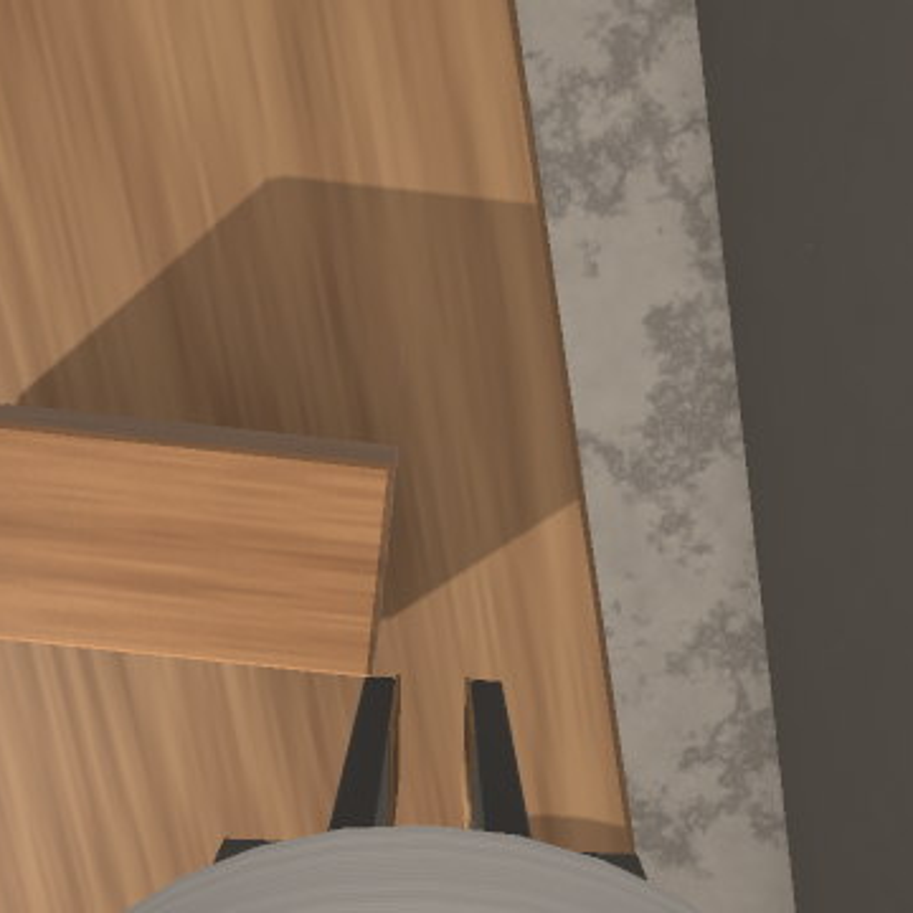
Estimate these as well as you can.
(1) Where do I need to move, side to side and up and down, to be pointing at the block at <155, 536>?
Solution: left: 5.1 cm; up: 4.0 cm
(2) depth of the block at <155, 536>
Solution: 13.8 cm
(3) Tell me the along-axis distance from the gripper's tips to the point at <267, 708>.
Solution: 2.4 cm
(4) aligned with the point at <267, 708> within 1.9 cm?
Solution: no
